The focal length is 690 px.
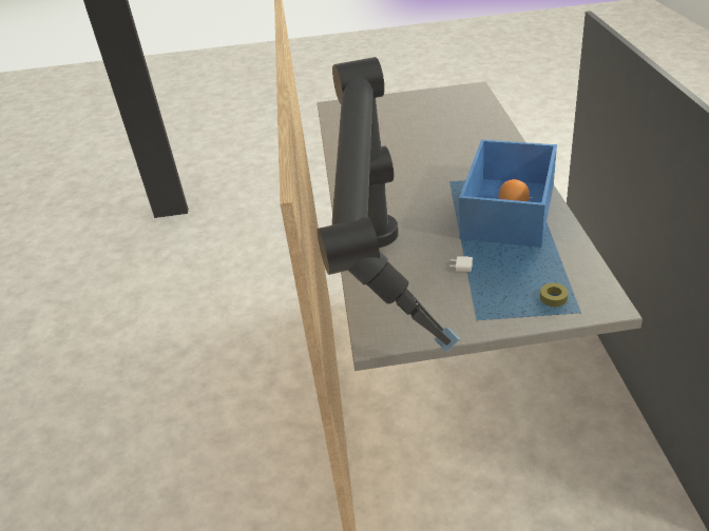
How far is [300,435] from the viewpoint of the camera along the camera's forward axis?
2.43 meters

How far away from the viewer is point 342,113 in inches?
56.97

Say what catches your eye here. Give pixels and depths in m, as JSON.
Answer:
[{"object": "charger", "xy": [462, 263], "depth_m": 1.592}]

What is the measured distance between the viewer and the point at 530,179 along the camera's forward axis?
187.1 cm

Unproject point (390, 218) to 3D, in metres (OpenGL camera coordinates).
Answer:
(0.092, 0.118, -1.746)

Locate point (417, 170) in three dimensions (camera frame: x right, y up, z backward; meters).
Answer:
(0.182, 0.276, -1.999)

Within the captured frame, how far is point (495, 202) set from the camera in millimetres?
1611

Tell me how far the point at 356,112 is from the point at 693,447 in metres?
1.43

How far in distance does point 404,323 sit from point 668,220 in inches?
38.17

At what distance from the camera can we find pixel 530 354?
2626mm

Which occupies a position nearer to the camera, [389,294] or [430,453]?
[389,294]

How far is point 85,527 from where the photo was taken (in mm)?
2234

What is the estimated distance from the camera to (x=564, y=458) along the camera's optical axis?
88.03 inches

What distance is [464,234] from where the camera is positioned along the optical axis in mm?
1692

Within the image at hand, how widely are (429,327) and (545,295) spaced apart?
351 mm

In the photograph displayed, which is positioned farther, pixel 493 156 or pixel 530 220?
pixel 493 156

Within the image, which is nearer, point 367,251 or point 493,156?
point 367,251

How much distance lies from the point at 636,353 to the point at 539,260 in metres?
0.94
